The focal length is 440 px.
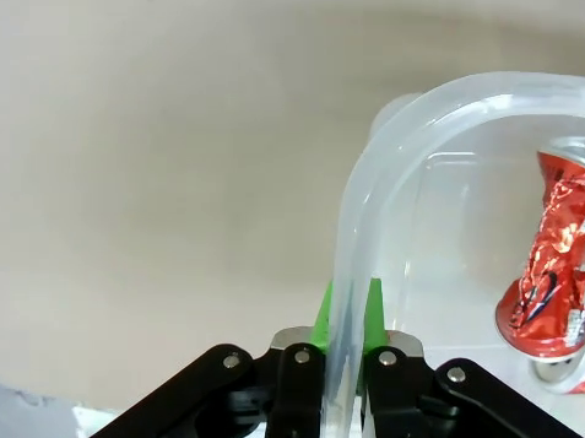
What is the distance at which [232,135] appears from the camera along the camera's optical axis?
33.5cm

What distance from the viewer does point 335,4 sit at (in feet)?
0.961

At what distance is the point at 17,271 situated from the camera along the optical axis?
0.397 m

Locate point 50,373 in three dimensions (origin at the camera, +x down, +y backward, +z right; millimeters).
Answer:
(183, -451, -287)

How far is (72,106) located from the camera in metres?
0.330

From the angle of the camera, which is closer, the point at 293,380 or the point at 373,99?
the point at 293,380

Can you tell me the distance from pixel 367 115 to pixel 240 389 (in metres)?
0.262

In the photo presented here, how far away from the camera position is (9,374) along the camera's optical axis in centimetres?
46.1

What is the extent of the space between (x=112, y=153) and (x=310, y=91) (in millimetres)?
170

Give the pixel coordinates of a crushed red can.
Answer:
[551,265]

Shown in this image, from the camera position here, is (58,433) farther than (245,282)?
Yes

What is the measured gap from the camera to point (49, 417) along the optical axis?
1.719 metres

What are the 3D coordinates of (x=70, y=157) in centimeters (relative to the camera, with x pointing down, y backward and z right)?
(-5.0, -34.8, -19.1)

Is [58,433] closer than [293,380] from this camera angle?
No

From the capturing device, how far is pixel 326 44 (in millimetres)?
305

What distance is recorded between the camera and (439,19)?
0.292 metres

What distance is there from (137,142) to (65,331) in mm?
231

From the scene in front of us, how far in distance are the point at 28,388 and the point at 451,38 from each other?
0.597 metres
